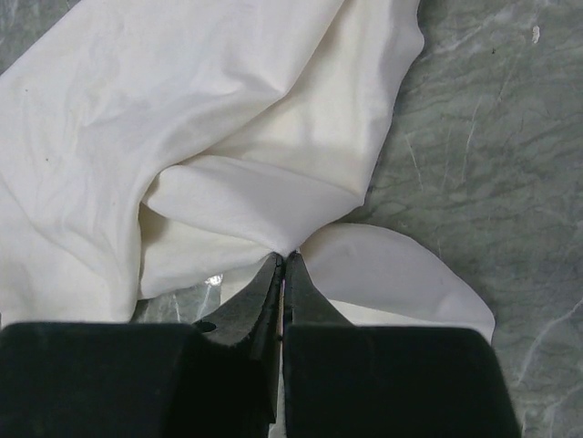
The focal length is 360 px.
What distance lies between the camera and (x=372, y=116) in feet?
0.687

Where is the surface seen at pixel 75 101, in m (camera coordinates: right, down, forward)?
(-0.185, -0.096, 0.294)

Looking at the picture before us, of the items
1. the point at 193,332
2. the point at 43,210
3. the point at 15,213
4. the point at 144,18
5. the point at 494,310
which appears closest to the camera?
the point at 193,332

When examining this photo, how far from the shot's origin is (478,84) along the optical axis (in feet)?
0.670

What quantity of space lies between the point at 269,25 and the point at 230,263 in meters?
0.149

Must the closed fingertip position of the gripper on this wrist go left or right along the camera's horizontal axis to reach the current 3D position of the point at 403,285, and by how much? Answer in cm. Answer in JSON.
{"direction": "right", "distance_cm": 6.2}

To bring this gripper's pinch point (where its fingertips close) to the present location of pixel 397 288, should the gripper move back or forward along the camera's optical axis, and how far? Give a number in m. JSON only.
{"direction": "forward", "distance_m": 0.043}

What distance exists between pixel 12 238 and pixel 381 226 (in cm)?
35.6

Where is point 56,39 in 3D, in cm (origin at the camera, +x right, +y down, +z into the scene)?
(-20.1, -14.7, 29.4)

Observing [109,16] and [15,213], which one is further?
[15,213]

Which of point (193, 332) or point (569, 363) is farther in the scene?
point (569, 363)

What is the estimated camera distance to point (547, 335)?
20.5 centimetres

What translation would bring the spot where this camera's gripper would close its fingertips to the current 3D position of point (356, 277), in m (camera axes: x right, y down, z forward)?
(0.036, 0.014, 0.042)

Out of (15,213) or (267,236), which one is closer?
(267,236)

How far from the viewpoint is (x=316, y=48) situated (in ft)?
0.713

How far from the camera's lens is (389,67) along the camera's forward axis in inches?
8.03

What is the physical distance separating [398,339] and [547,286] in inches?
8.57

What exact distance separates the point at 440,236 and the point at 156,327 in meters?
0.211

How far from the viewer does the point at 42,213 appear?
0.318 metres

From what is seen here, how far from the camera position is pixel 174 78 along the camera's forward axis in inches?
9.96

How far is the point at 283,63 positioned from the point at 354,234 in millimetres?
109

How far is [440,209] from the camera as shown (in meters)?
0.218

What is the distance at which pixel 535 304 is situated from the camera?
206 mm

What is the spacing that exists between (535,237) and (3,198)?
44.8 cm

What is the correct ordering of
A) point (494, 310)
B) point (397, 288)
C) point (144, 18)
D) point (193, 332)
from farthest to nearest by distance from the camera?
point (144, 18)
point (494, 310)
point (397, 288)
point (193, 332)

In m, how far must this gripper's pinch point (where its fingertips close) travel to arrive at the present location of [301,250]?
0.051

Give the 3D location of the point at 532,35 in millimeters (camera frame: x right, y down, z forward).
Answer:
(128, -99, 193)
